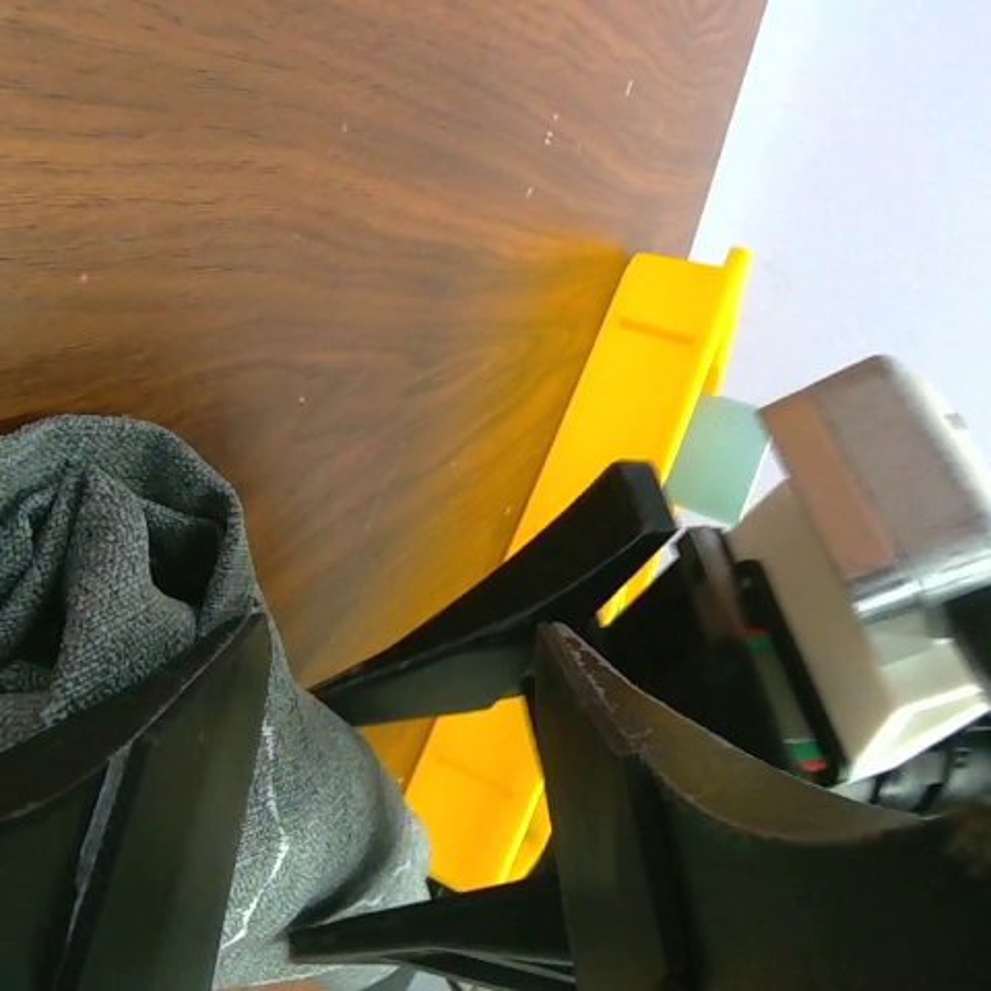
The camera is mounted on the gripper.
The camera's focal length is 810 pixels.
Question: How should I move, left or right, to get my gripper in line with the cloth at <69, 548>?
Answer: Hmm, left.

